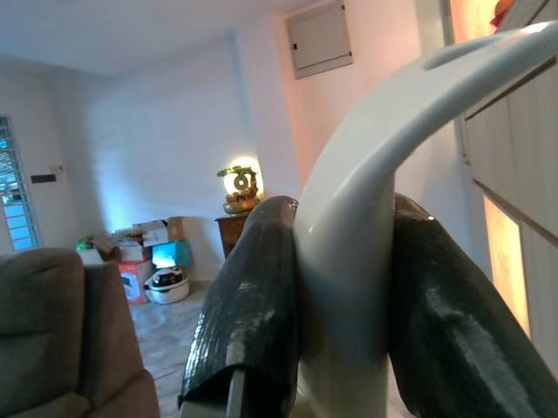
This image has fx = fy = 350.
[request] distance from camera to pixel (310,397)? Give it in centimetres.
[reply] Its depth is about 8.0 centimetres.
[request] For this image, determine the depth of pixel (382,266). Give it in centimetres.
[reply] It's about 6.4 centimetres away.
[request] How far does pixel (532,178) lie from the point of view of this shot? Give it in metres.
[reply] Pixel (532,178) sits about 0.890 metres away.
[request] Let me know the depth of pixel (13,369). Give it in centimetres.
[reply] The depth is 87.1 centimetres.
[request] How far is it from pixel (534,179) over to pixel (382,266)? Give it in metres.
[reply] About 1.023 metres apart.
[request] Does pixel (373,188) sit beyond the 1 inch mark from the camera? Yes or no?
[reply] Yes.
